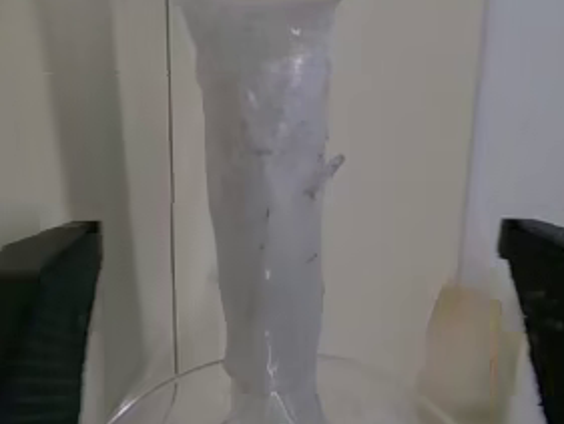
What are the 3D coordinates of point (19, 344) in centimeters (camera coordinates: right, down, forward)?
(-2.3, 1.1, 6.7)

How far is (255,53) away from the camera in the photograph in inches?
3.72

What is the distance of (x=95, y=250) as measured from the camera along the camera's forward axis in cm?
8.7

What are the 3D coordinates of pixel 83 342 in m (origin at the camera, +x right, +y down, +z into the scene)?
(-0.020, 0.013, 0.081)

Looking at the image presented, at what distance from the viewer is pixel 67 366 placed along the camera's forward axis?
0.074 meters

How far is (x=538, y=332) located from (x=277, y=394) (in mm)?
42

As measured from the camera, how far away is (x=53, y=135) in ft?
0.403

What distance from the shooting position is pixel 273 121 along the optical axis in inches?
3.87

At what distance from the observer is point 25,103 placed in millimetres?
115

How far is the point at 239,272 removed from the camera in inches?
4.38

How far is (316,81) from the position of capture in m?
0.100

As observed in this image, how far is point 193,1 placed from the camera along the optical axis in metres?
0.102

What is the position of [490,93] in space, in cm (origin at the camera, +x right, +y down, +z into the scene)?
(15.4, -8.9, 59.8)

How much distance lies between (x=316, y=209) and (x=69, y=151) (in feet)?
0.145
